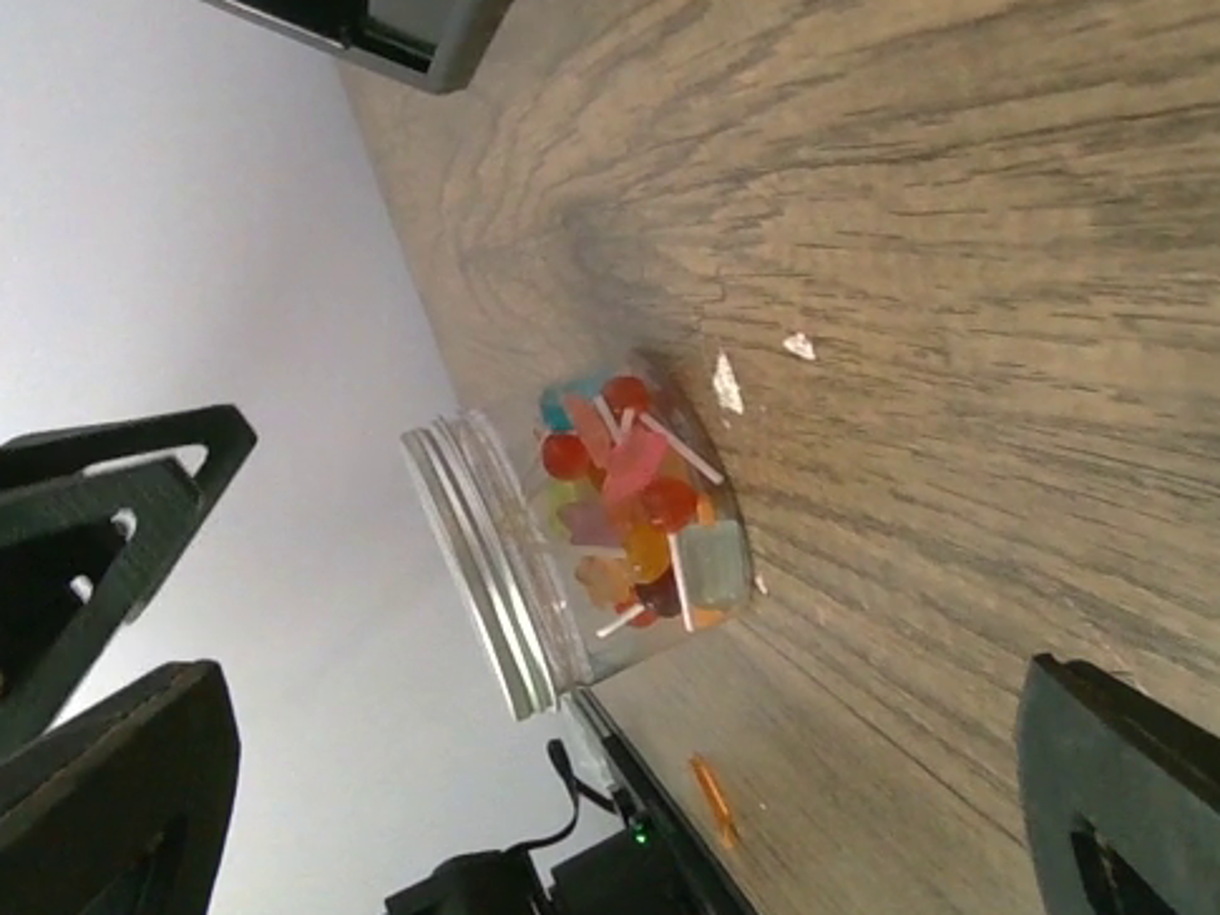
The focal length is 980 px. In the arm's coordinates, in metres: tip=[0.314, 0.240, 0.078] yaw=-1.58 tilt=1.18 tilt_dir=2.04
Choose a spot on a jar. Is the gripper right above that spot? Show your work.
Jar: at (577, 496)
Where the gripper would land: (1148, 480)
Offset right in the picture ≈ -0.092 m
Offset up in the picture ≈ -0.112 m
Picture right, in the arm's axes = (cos(yaw), sin(yaw)) = (cos(-1.58), sin(-1.58)) = (-0.009, -1.000)
Picture up, in the arm's axes = (-sin(yaw), cos(yaw)) = (1.000, -0.009)
Move = offset right × picture right + offset up × picture up = -0.092 × (-0.009, -1.000) + (-0.112) × (1.000, -0.009) = (-0.111, 0.093) m
New position = tip + move = (0.314, 0.240) + (-0.111, 0.093) = (0.203, 0.333) m
Distance to move = √((-0.111)² + 0.093²) = 0.145 m
Lined up (within 0.02 m)? 0.145 ≥ 0.02, so no
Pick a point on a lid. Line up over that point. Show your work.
Lid: at (481, 559)
Where the gripper would land: (1148, 480)
Offset right in the picture ≈ -0.082 m
Offset up in the picture ≈ -0.108 m
Picture right, in the arm's axes = (cos(yaw), sin(yaw)) = (cos(-1.58), sin(-1.58)) = (-0.009, -1.000)
Picture up, in the arm's axes = (-sin(yaw), cos(yaw)) = (1.000, -0.009)
Move = offset right × picture right + offset up × picture up = -0.082 × (-0.009, -1.000) + (-0.108) × (1.000, -0.009) = (-0.107, 0.083) m
New position = tip + move = (0.314, 0.240) + (-0.107, 0.083) = (0.207, 0.323) m
Distance to move = √((-0.107)² + 0.083²) = 0.135 m
Lined up already (within 0.02 m)? 0.135 ≥ 0.02, so no
